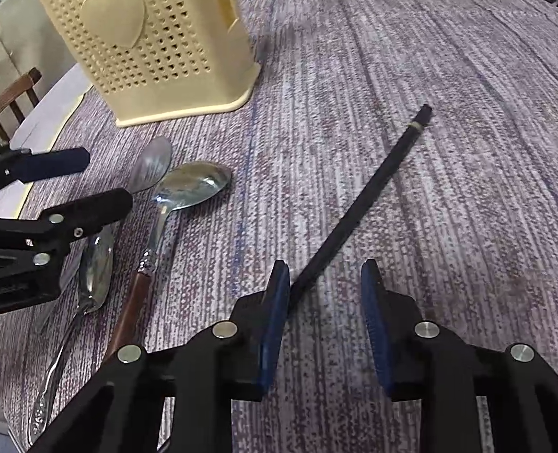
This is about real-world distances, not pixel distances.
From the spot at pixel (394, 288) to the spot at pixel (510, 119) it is 133 millimetres.
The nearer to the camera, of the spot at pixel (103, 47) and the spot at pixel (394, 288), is the spot at pixel (394, 288).
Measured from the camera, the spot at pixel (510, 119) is 152 millimetres away.
